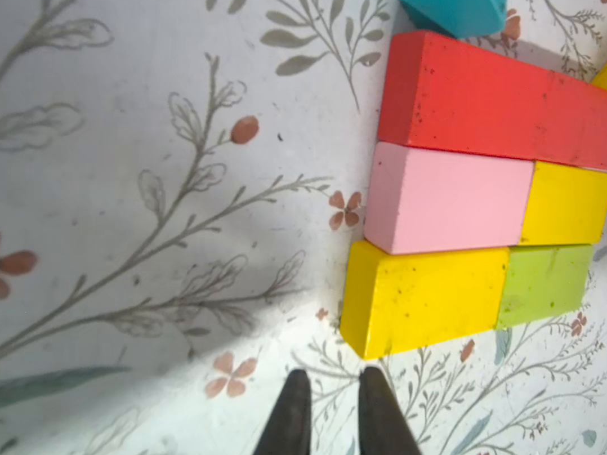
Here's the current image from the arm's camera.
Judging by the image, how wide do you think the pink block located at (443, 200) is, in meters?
~0.03 metres
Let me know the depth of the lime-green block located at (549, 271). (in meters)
~0.15 metres
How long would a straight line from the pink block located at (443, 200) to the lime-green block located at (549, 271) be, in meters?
~0.07 metres
